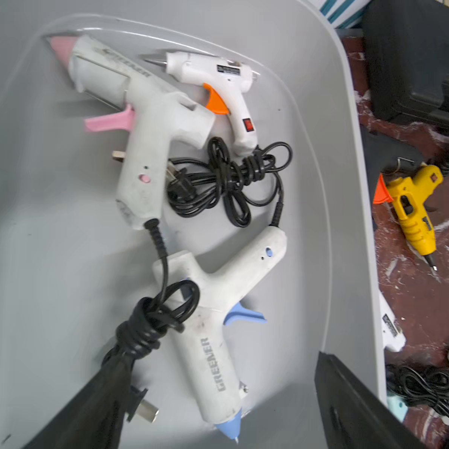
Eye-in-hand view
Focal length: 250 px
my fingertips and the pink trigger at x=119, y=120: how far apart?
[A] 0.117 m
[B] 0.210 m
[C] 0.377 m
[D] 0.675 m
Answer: [B]
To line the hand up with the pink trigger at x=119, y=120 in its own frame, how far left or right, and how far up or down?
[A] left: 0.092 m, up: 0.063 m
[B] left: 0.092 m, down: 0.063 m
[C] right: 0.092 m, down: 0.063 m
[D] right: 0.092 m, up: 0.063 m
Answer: [A]
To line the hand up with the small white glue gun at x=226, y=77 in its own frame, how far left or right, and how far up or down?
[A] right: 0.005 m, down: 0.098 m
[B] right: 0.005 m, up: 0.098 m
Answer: [B]
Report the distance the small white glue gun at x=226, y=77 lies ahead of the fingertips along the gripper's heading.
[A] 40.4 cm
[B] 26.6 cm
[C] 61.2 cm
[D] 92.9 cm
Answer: [B]
